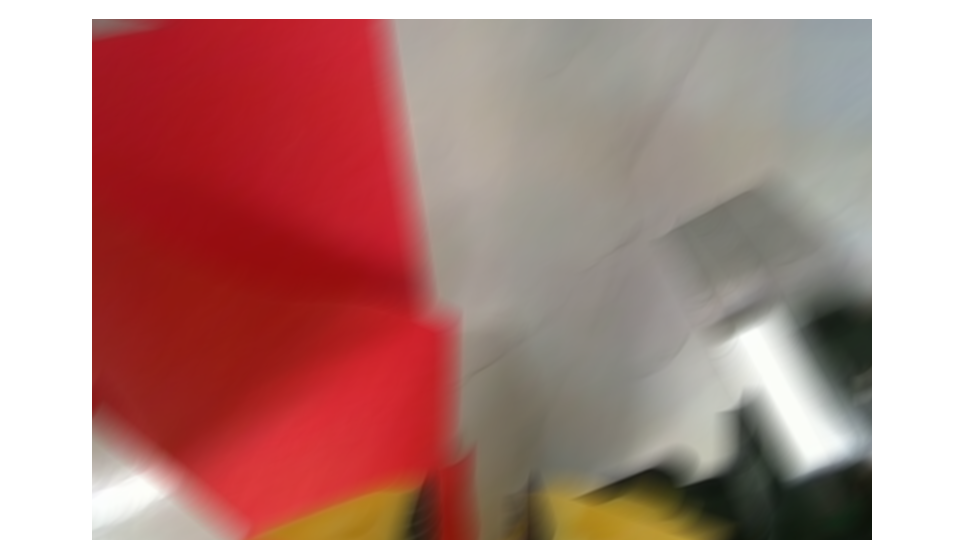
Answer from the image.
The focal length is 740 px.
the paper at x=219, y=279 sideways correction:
Left: 0.04 m
